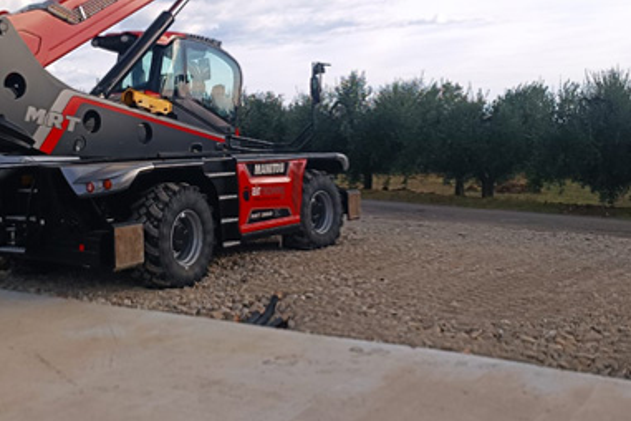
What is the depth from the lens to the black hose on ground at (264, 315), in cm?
698.4
